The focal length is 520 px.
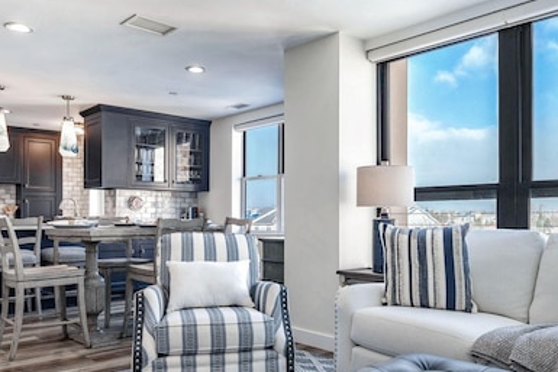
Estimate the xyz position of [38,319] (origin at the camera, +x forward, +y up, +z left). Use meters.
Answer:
(4.70, -1.23, 2.20)

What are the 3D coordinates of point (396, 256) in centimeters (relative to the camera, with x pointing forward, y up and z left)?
(283, -40, -65)

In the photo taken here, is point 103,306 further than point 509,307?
Yes

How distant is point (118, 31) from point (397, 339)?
2.94 m

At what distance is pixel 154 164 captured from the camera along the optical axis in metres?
6.59

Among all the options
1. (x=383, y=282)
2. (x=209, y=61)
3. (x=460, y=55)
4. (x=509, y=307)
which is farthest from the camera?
(x=209, y=61)

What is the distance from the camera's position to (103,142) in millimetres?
6166

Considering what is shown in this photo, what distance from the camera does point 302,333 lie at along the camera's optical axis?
13.0ft

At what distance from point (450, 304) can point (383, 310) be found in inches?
14.0

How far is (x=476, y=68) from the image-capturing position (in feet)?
11.9

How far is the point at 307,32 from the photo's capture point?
392 cm

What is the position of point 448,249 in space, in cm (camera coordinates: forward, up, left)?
(272, -34, -91)

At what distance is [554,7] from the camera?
307 cm

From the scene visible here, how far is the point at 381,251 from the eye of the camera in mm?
3567

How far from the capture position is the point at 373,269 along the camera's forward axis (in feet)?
12.1

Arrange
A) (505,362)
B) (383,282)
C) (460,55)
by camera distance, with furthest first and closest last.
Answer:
(460,55) > (383,282) > (505,362)

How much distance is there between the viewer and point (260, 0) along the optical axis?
11.0 feet

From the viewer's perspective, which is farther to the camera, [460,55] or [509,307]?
[460,55]

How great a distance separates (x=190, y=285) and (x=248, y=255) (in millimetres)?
466

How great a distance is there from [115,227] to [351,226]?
1776mm

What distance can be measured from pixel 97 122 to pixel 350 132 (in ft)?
11.9

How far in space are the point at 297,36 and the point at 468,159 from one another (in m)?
1.57
